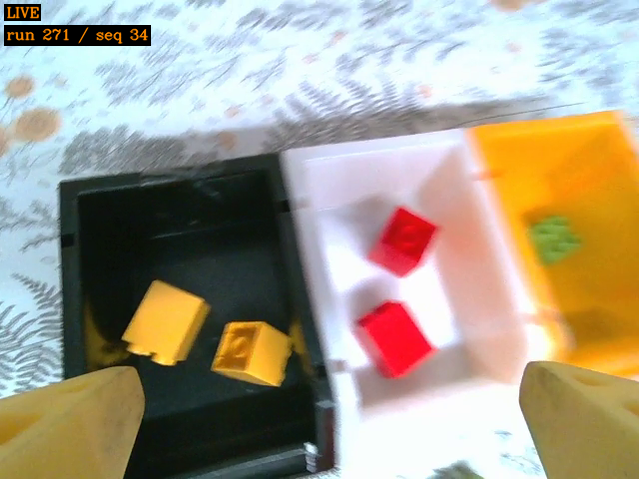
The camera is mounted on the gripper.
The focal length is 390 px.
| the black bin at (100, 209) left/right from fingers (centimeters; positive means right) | -13 |
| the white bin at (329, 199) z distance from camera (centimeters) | 28 |
